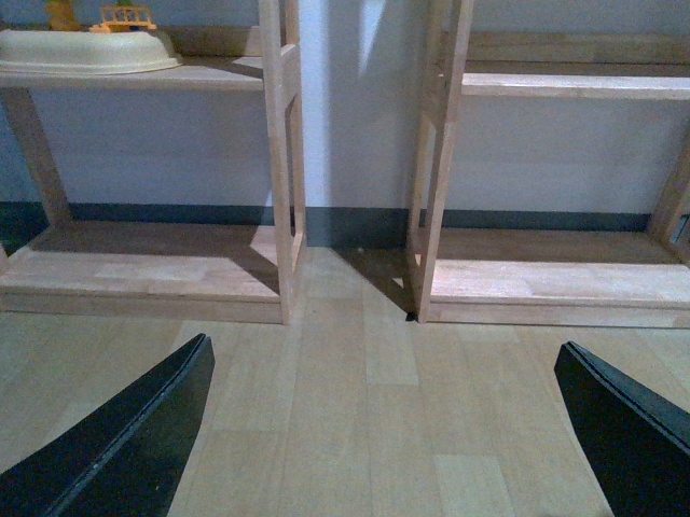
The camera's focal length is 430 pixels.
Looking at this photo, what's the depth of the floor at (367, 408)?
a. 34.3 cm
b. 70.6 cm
b
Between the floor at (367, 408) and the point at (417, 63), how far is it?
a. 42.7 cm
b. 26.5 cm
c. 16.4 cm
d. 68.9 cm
d
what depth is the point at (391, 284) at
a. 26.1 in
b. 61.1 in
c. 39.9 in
c
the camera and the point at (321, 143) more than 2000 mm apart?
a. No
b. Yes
a
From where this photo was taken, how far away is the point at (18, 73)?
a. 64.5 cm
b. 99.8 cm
a
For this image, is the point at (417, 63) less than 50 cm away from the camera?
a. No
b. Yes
a
